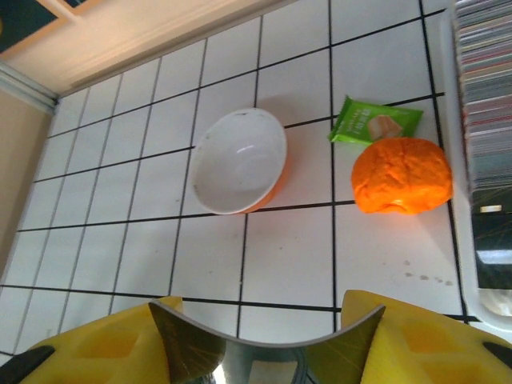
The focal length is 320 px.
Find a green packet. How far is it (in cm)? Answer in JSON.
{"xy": [365, 123], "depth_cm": 31.1}
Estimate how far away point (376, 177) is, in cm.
24.3
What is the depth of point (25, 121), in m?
0.703
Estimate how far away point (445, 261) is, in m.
0.254
